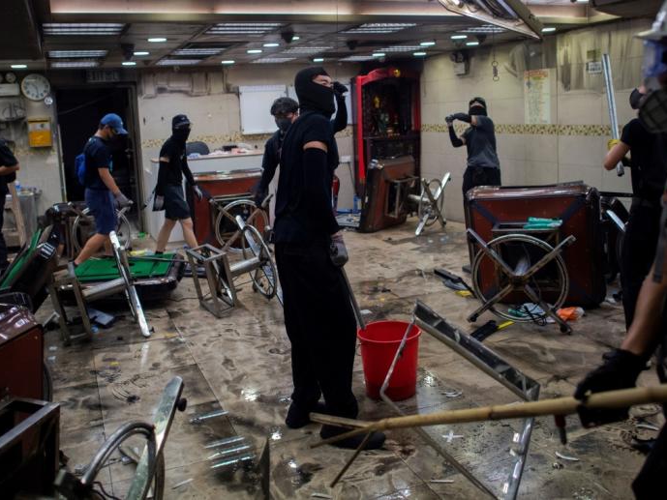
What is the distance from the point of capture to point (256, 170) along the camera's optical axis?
8.70m

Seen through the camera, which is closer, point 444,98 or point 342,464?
point 342,464

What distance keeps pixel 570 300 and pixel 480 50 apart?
5.09m

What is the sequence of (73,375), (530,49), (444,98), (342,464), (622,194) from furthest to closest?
1. (444,98)
2. (530,49)
3. (622,194)
4. (73,375)
5. (342,464)

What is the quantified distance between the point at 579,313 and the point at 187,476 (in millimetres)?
3326

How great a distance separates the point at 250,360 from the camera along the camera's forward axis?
4.93 meters

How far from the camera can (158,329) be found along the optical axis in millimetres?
5747

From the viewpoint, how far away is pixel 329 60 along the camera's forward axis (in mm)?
11360

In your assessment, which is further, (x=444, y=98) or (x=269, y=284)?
(x=444, y=98)

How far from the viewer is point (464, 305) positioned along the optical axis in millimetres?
5974

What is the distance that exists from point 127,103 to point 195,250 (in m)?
5.99

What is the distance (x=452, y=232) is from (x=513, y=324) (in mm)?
4055

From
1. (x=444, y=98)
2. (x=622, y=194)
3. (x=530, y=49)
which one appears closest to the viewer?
(x=622, y=194)

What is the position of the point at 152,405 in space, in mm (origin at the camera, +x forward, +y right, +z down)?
(4233, -1046, 901)

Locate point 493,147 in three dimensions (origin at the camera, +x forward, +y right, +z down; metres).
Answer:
(7.74, 1.69, -1.09)

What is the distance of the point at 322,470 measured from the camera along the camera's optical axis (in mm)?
3371

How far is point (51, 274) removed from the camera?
4867mm

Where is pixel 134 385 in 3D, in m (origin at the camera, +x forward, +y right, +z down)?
(4.57, -1.24, 0.85)

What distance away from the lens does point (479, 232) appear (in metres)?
5.74

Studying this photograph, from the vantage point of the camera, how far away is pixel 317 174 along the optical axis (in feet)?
11.5

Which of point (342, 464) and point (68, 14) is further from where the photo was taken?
point (68, 14)

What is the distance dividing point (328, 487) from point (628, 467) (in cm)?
134

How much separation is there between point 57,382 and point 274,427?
165 cm
